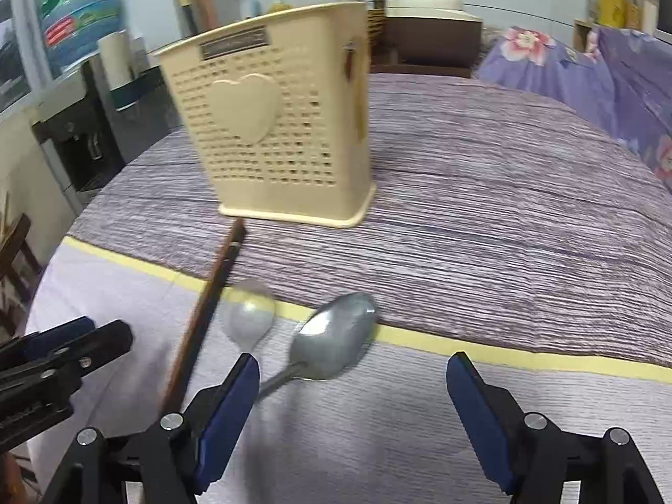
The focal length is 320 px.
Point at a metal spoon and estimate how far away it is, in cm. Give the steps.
Location: (338, 333)
Endpoints: (296, 331), (338, 374)
Size in pixels = √((338 - 296)² + (374 - 331)²) = 60 px
Real size ≈ 3.0 cm
Depth = focal length × real size / size in pixels = 320 × 3.0 / 60 = 16.0 cm
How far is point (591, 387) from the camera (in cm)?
12.7
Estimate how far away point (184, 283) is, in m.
0.213
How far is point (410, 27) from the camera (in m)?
0.550
